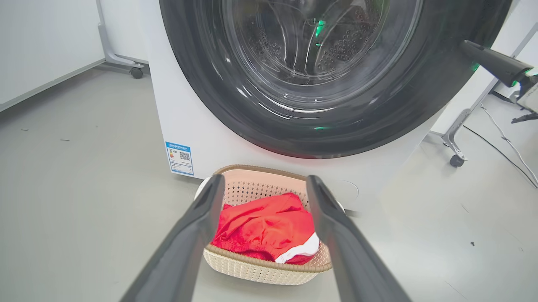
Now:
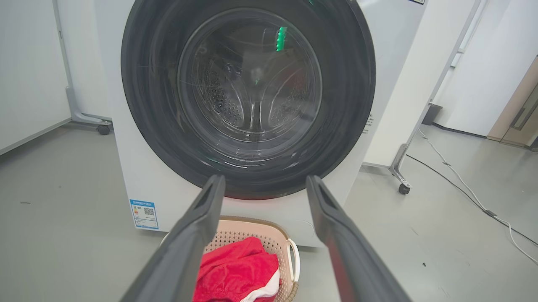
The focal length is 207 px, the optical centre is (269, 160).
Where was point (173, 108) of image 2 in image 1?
[215, 34]
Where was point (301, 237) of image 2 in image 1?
[344, 200]
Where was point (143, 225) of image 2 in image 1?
[179, 170]
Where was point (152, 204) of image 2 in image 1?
[188, 149]
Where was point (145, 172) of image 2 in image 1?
[181, 113]
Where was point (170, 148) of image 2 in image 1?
[209, 85]
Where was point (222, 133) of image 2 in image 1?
[269, 71]
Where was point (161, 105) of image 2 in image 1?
[202, 28]
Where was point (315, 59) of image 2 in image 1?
out of view
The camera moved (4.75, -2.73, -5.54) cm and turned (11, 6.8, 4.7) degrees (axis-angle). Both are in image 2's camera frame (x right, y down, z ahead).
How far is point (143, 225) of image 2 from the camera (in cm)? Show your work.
Match in image 1: (179, 170)
Lens distortion: small
With the camera's turn undone = (179, 170) rotated by (-11, -6.8, -4.7) degrees = (147, 222)
Parallax in x = 147 − 143 = 4 px, too small to triangulate
Depth ≈ 56.2 cm
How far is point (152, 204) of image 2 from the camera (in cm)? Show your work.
Match in image 1: (188, 149)
Lens distortion: small
With the camera's turn undone = (188, 149) rotated by (-11, -6.8, -4.7) degrees = (158, 198)
Parallax in x = 158 − 152 = 6 px, too small to triangulate
Depth ≈ 53.1 cm
